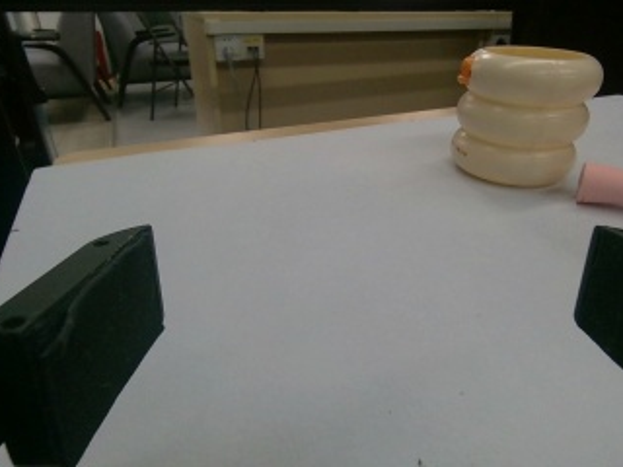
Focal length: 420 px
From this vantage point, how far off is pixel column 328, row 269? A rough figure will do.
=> The depth is 10 inches.
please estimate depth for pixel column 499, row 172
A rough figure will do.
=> Pixel column 499, row 172 sits about 13 inches away.
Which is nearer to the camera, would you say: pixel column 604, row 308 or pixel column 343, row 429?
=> Pixel column 604, row 308 is nearer the lens.
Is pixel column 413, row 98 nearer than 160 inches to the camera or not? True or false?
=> True
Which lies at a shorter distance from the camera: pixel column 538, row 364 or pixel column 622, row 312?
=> Pixel column 622, row 312, I think.
